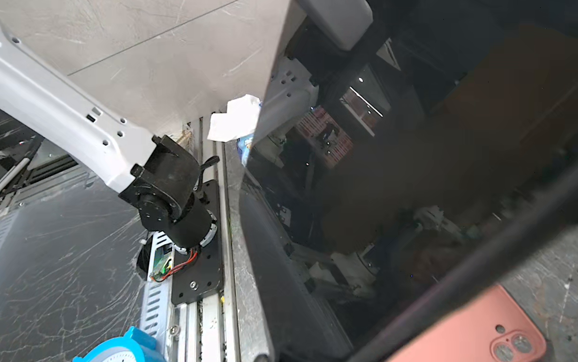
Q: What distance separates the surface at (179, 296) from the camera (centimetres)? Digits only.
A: 42.4
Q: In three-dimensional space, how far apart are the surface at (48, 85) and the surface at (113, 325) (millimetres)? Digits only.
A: 288
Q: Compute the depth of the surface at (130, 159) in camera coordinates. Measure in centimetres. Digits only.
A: 35.8
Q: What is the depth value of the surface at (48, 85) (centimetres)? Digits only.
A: 32.4
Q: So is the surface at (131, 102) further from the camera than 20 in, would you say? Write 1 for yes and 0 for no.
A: 1
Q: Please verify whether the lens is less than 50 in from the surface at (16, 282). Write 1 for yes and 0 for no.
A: 1
